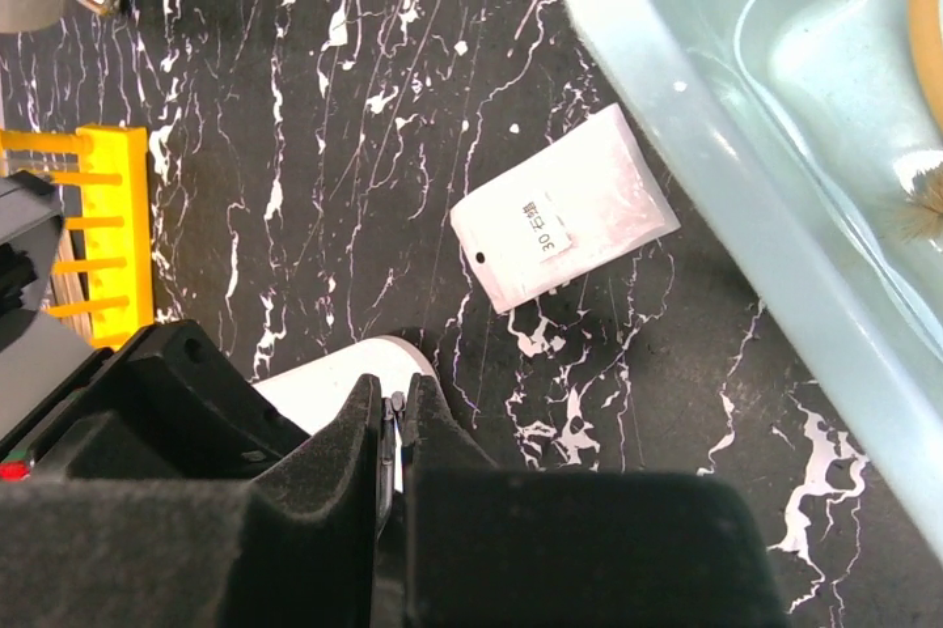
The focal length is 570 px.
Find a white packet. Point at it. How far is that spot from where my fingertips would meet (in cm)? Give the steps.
Where the fingertips would meet: pixel (397, 387), depth ≈ 14.9 cm
White packet: pixel (571, 209), depth ≈ 25.4 cm
Ahead = object depth - fingertip depth = 25.4 - 14.9 = 10.5 cm
Right of the fingertips ≈ 7.2 cm
Down from the fingertips ≈ -6.7 cm
Straight-line distance = √(ahead² + right² + down²) = √(10.5² + 7.2² + (-6.7)²) = 14.4 cm
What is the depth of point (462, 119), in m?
0.28
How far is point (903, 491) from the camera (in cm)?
9.1
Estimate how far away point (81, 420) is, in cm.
13.5
